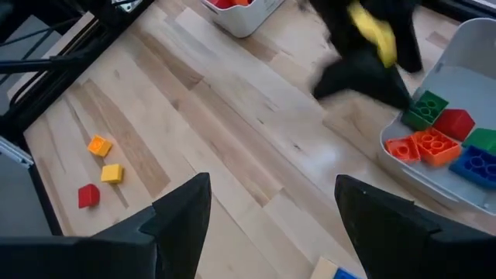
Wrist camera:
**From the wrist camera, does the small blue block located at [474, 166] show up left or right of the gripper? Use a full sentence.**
To grasp the small blue block located at [474, 166], the jaws have to slide right.

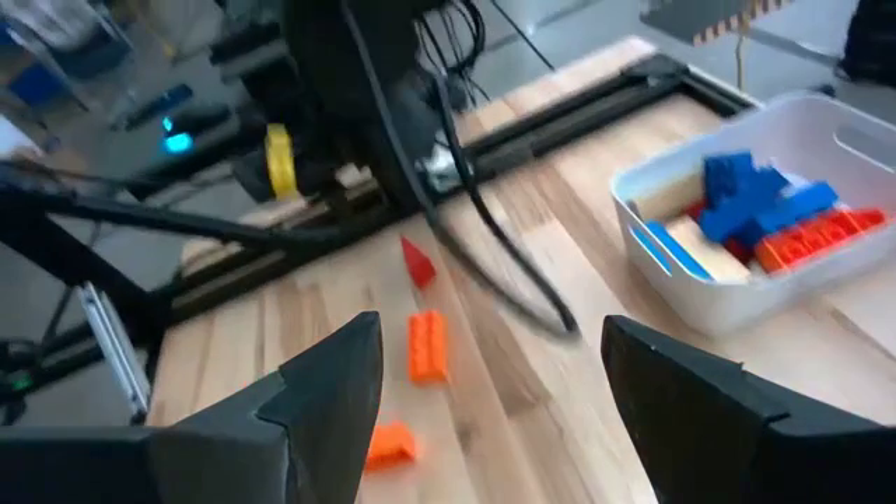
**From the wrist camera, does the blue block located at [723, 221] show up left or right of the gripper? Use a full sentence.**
To grasp the blue block located at [723, 221], the jaws have to slide right.

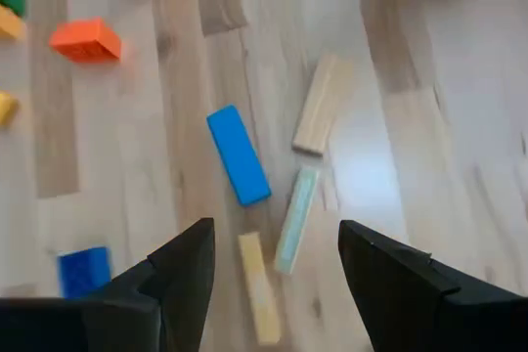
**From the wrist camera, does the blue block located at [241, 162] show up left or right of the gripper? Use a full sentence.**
To grasp the blue block located at [241, 162], the jaws have to slide left.

